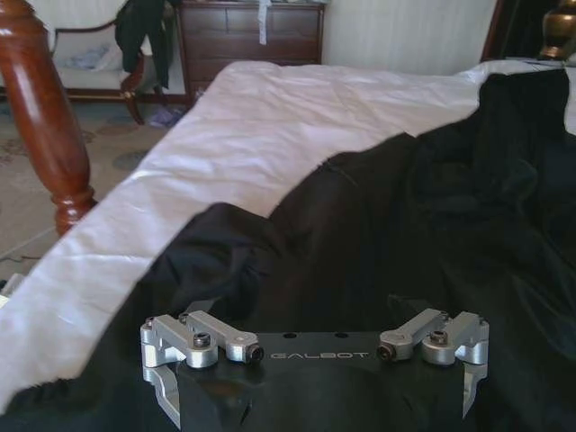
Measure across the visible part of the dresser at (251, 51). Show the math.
Real size ≈ 113.7 cm
Edges: (181, 51), (320, 51)
Apparent size = 320 - 181 = 139 px
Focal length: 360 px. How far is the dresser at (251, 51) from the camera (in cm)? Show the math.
Depth = focal length · real size / apparent size = 360 · 113.7 / 139 = 294.5 cm
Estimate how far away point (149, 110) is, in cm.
313.4
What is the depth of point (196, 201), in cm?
49.5
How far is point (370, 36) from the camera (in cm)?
323.5
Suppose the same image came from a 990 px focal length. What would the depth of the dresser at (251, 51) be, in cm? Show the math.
Depth = focal length · real size / apparent size = 990 · 113.7 / 139 = 809.8 cm
